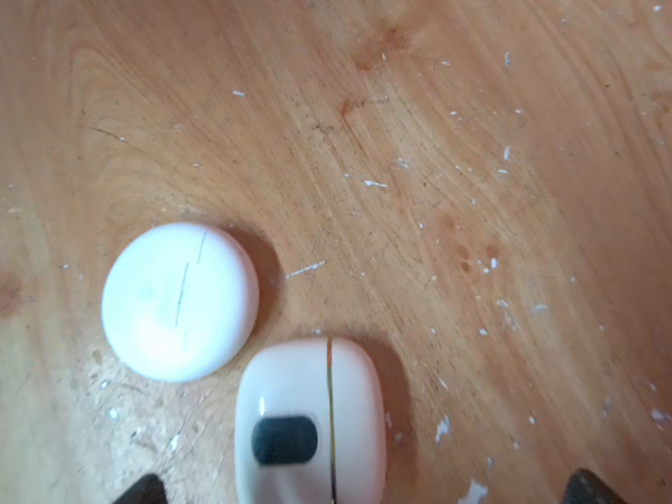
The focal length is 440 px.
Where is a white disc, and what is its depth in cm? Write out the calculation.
Position in the image: (179, 305)
Edge pixels: (102, 302), (257, 302)
Apparent size = 257 − 102 = 155 px
Real size ≈ 4.9 cm
Depth = focal length × real size ÷ apparent size = 440 × 4.9 ÷ 155 = 13.9 cm
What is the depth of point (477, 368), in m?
0.153
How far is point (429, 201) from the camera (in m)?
0.167
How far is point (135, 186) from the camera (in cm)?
16.9
